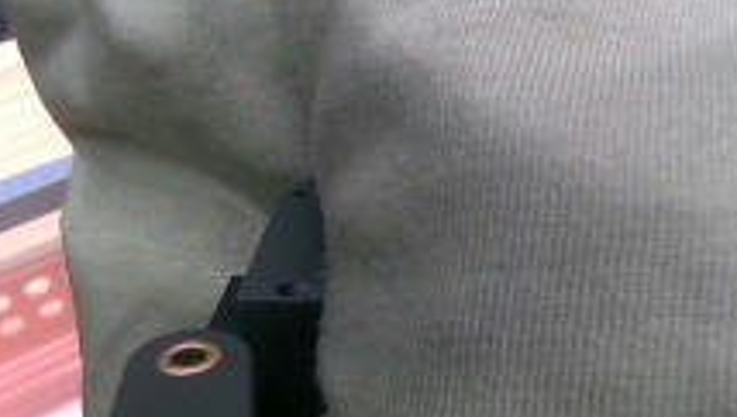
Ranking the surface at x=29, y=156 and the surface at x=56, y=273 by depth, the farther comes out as the surface at x=29, y=156.
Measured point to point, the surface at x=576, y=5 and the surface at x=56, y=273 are 26.9 centimeters apart.
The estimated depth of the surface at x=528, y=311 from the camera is 6.1 centimeters.
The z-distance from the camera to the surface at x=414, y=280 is 6.7 centimeters.
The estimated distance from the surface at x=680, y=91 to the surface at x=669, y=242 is 1.3 centimeters.
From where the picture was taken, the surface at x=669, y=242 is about 5.7 centimeters away.
